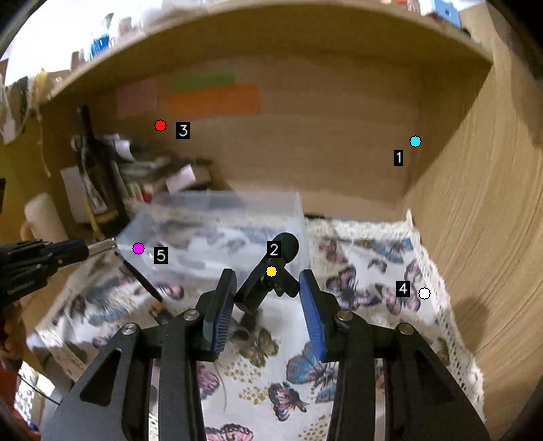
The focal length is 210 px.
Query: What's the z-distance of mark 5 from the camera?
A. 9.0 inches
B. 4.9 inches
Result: A.
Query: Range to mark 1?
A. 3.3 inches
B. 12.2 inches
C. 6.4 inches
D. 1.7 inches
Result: B.
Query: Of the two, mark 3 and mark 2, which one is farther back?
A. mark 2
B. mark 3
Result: B.
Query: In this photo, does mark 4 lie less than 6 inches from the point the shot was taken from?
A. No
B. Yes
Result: A.
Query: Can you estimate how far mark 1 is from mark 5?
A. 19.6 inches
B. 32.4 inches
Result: A.
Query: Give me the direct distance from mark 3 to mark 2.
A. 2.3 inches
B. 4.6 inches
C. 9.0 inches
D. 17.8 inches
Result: D.
